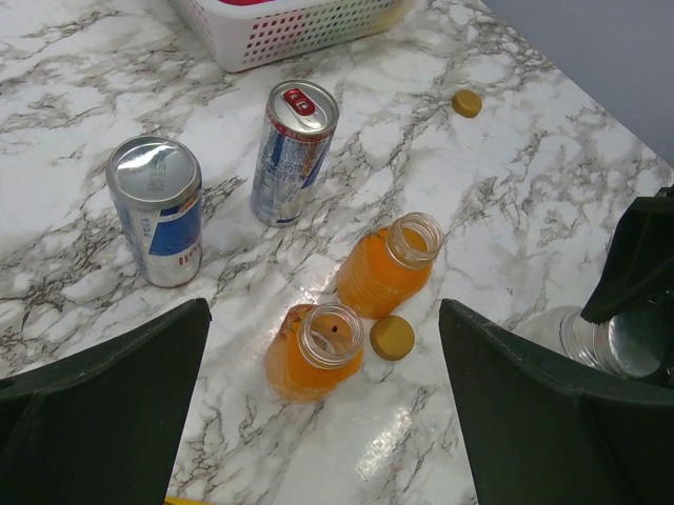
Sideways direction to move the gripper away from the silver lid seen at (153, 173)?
right

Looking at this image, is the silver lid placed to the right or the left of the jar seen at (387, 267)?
left

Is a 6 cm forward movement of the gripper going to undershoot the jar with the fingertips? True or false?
true

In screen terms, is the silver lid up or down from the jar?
up

